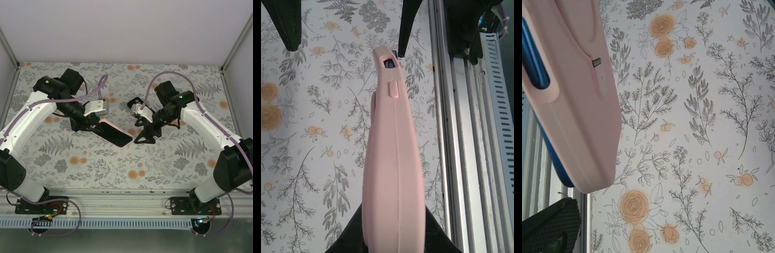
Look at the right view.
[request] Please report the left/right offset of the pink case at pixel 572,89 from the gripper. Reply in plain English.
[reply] Centering the tool tip on the pink case at pixel 572,89 calls for a sideways translation of 3.3 centimetres to the left.
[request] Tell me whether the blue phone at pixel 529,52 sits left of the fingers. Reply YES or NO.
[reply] YES
